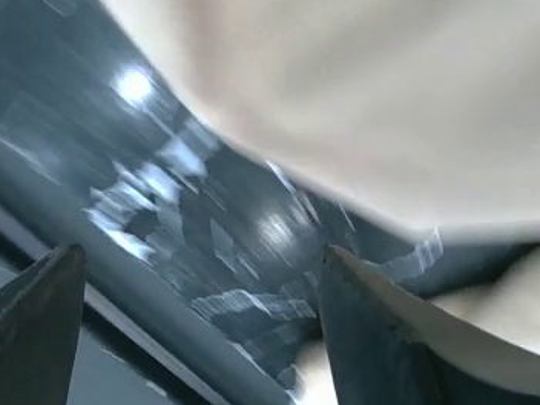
Operator: How much space is there between your fingertips and the tan cloth near 421,5?
Robot: 0.089 metres
